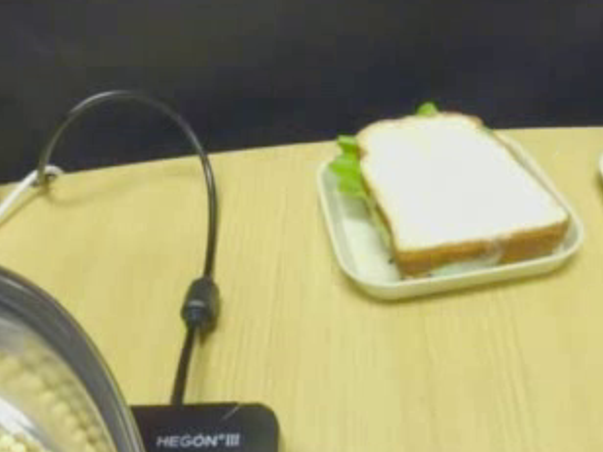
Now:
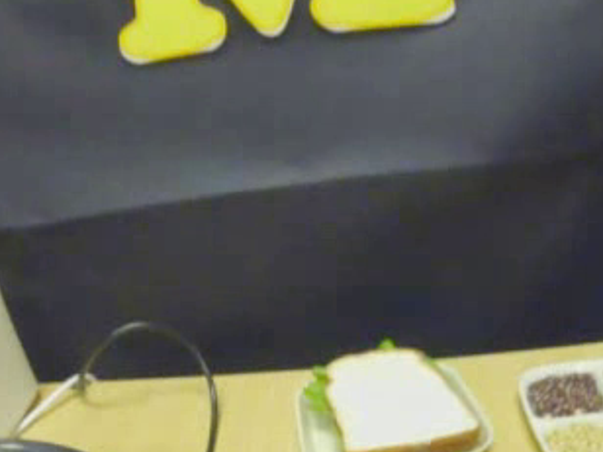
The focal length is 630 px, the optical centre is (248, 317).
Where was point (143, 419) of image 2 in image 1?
[124, 217]
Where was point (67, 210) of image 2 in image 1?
out of view
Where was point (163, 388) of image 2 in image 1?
[146, 174]
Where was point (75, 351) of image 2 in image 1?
[33, 138]
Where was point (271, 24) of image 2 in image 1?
out of view
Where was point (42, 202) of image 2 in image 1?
out of view
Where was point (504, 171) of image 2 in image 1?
out of view
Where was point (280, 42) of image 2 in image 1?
out of view
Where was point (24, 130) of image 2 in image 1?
out of view
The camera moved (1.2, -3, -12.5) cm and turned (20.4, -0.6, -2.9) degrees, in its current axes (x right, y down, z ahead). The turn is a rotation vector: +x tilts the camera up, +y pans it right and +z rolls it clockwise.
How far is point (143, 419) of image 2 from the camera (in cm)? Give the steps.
Match in image 1: (124, 217)
Lens distortion: too large to triangulate
Estimated depth ≈ 60.2 cm
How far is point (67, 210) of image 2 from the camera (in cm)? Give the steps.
Match in image 1: out of view, so can't triangulate
Estimated depth ≈ 69.6 cm
